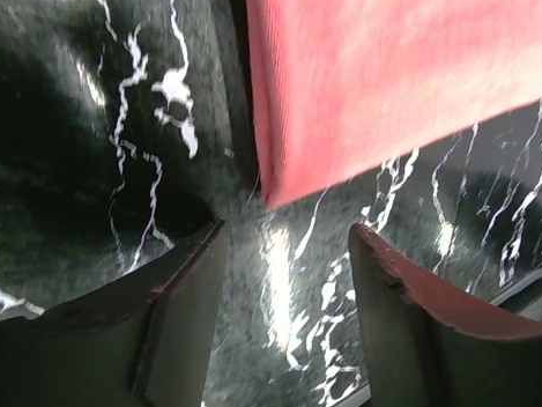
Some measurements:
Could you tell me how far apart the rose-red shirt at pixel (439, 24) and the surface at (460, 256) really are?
15.6cm
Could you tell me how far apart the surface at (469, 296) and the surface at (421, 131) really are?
9.1cm
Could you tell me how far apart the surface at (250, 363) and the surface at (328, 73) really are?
12.8cm
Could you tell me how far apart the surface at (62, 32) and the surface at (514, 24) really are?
15.7cm
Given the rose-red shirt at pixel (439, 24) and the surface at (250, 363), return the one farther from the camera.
the surface at (250, 363)
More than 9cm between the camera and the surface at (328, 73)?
yep
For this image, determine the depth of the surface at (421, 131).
16.6cm
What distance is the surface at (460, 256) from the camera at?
26.0cm
